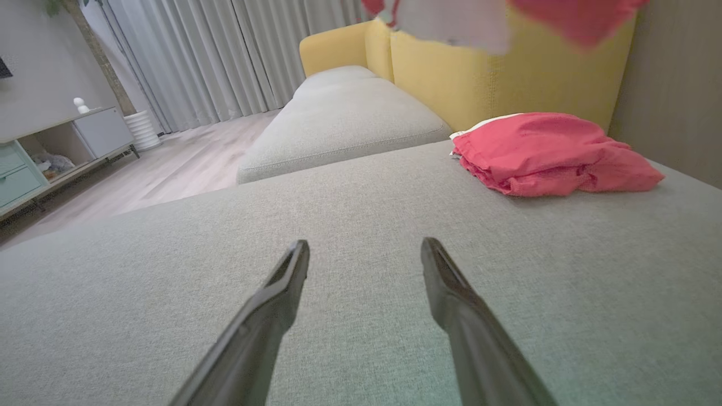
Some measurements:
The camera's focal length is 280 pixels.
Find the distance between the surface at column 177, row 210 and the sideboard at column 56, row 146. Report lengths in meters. 2.734
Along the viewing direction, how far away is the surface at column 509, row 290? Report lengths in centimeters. 18.9
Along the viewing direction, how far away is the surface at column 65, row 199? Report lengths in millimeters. 1951
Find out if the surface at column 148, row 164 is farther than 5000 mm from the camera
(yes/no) no
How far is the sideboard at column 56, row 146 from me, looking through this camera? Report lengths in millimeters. 2036
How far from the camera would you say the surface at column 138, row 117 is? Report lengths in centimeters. 266.3
